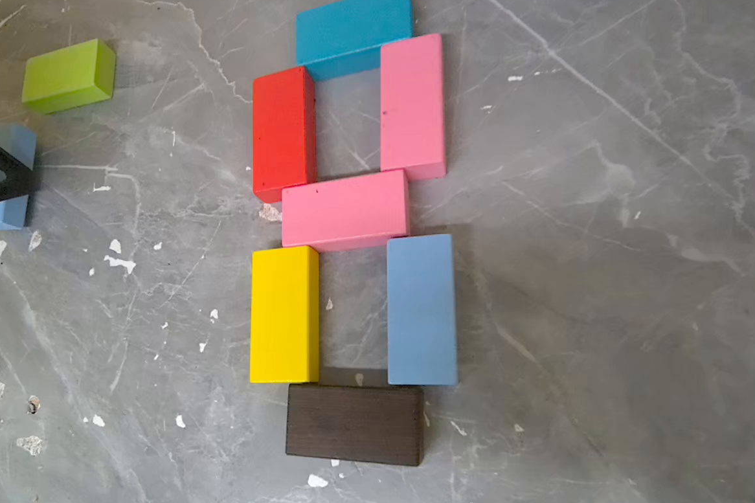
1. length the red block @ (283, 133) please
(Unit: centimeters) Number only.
5.8
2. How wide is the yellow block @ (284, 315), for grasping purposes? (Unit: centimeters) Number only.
3.3
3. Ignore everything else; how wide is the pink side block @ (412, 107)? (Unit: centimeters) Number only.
2.9
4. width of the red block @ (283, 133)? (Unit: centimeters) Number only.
3.2
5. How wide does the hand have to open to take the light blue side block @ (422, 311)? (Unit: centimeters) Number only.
2.8
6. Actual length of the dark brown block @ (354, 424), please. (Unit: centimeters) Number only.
5.9
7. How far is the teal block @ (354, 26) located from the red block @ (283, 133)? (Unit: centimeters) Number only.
6.0
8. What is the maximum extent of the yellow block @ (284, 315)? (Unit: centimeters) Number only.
5.9
